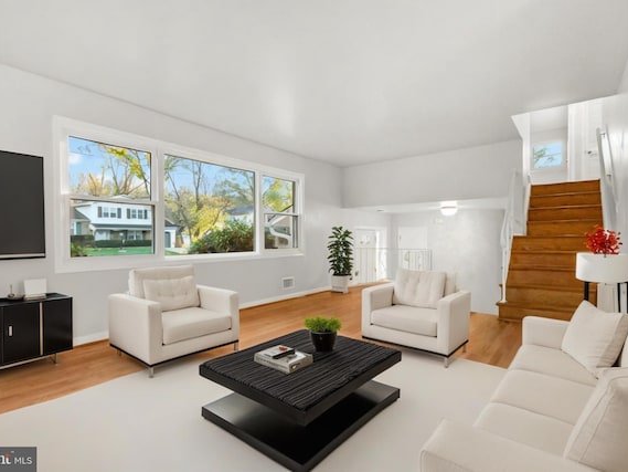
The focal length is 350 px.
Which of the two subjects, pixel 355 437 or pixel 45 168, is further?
pixel 45 168

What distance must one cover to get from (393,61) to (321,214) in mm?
4392

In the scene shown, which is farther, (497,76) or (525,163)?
(525,163)

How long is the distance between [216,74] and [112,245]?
2384 millimetres

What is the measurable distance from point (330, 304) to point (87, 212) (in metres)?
3.87

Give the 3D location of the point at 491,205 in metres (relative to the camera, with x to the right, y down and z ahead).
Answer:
(3.55, -0.62, 6.95)

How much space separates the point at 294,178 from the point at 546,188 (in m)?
4.51

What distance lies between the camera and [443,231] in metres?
9.22

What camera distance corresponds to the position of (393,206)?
7.53 m

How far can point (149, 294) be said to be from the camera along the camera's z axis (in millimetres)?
3424

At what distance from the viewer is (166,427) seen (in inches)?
87.0

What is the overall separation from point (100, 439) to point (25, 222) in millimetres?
2423

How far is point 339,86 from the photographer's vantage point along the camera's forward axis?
3772 millimetres

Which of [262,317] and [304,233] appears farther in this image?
[304,233]

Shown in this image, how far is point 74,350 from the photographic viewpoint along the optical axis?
3.63 m

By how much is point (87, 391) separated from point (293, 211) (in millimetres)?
4763

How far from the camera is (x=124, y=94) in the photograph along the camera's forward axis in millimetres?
3992

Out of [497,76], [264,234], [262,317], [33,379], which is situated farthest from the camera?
[264,234]

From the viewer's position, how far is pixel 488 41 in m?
2.91

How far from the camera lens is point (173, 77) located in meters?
3.58

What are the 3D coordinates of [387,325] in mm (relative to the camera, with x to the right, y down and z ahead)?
(754, 910, 3540)

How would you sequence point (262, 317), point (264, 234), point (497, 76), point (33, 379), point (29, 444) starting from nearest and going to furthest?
point (29, 444), point (33, 379), point (497, 76), point (262, 317), point (264, 234)

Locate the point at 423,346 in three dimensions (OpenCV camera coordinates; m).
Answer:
(1.04, 1.05, 3.31)
